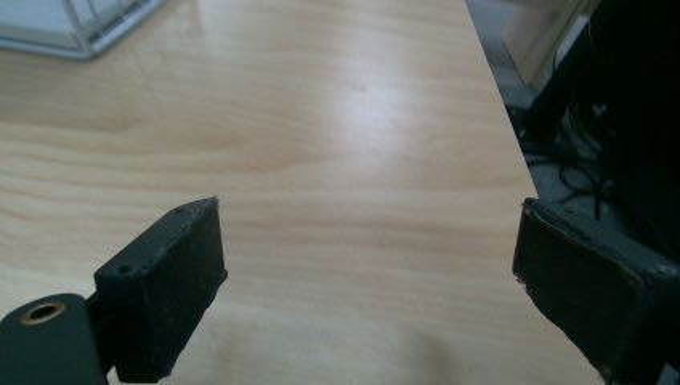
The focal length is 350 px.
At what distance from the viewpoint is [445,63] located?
0.283 metres

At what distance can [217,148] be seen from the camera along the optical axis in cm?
18.9

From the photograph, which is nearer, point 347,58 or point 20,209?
point 20,209

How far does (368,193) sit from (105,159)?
135mm

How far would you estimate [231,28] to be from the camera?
0.285m

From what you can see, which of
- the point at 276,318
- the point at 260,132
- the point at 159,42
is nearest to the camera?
the point at 276,318

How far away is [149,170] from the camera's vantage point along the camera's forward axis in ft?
0.569

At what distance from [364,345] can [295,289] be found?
0.112 feet

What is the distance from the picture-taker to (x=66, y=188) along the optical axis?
0.528 ft

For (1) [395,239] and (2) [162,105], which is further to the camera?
(2) [162,105]

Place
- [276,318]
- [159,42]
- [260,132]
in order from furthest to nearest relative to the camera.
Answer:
[159,42] > [260,132] > [276,318]

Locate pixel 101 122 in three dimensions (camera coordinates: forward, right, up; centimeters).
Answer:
(19.4, -13.3, 4.0)

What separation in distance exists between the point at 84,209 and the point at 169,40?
0.162 metres

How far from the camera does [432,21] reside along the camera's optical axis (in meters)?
0.342

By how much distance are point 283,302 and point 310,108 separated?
0.130m

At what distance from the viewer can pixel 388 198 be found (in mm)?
178

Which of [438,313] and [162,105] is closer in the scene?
[438,313]

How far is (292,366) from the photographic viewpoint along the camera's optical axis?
121mm

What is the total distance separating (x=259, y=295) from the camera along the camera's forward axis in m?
0.137

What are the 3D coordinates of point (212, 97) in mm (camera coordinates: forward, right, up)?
(220, -80, 61)

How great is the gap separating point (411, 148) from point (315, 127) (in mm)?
59

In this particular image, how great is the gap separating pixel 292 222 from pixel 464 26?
0.960ft

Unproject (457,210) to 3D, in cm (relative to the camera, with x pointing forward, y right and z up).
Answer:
(17.7, 6.1, -0.9)
